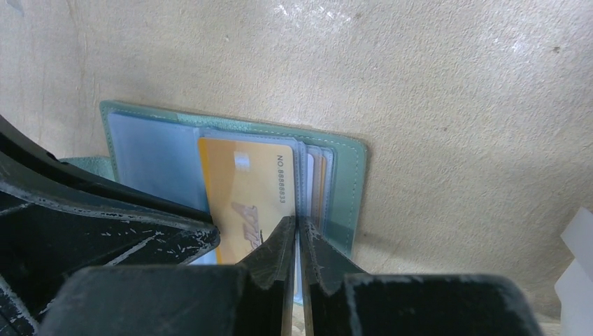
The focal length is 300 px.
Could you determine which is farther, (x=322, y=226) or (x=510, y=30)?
(x=322, y=226)

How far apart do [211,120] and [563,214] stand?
0.527ft

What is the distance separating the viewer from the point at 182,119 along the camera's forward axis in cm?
16.5

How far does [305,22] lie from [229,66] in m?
0.043

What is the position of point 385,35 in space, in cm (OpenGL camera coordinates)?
(3.2, 5.3, -11.7)

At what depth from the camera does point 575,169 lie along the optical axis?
0.110 m

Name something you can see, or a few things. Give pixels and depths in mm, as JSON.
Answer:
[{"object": "card", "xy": [240, 190], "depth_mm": 160}]

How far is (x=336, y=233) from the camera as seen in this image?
15.3 cm

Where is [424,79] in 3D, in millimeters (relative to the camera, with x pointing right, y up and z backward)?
(48, 36, -117)

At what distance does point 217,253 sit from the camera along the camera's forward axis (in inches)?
7.21

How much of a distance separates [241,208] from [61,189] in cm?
7.8

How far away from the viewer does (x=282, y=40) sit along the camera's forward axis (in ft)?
0.433

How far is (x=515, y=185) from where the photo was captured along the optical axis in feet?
0.390

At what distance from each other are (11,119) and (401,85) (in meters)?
0.277

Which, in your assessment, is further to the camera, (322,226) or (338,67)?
(322,226)

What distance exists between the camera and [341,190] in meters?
0.145

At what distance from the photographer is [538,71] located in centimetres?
10.4

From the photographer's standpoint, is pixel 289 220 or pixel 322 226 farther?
pixel 322 226
